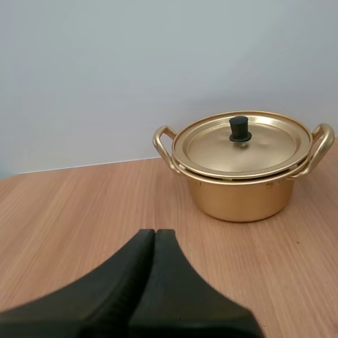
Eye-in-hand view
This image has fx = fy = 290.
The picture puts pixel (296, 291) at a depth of 241 mm.
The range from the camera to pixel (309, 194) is 352 mm.
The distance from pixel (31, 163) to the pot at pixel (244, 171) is 394 mm.
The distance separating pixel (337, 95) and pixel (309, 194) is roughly 200 mm.
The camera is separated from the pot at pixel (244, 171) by 292 mm.
